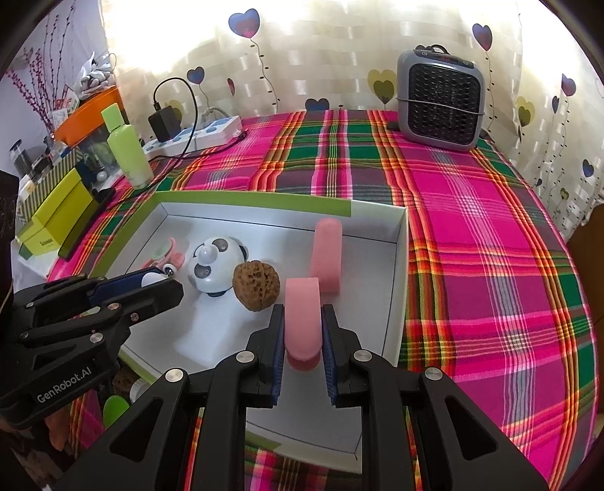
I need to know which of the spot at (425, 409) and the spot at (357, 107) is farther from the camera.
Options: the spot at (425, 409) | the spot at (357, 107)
the spot at (357, 107)

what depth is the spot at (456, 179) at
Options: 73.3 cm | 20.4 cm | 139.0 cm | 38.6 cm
20.4 cm

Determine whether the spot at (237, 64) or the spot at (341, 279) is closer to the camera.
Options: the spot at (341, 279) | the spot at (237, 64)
the spot at (341, 279)

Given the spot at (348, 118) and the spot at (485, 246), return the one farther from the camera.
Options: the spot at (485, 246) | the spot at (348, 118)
the spot at (348, 118)

